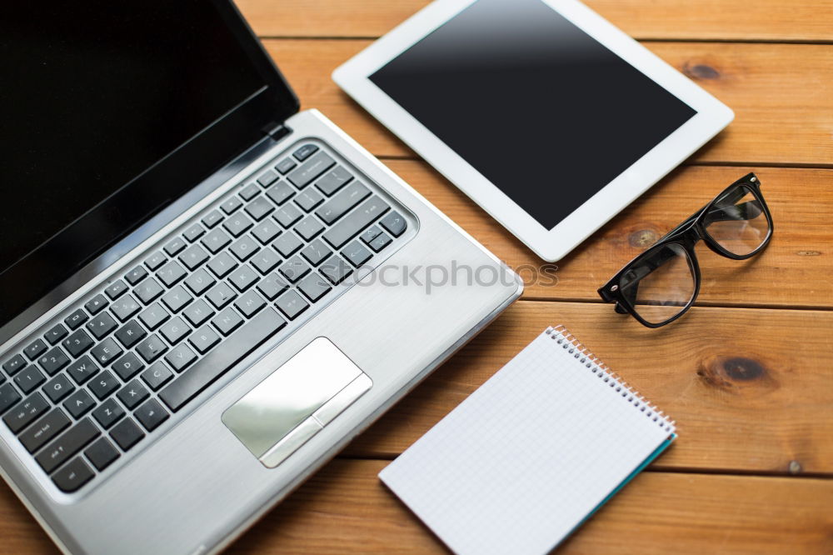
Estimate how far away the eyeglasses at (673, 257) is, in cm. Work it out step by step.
Edge pixels: (617, 312), (763, 196)
True span ≈ 17.2 cm
Apparent span = sqrt((763 - 617)^2 + (312 - 196)^2) = 186 px
Focal length ≈ 710 px
Depth = focal length * true span / apparent span = 710 * 17.2 / 186 = 65.7 cm
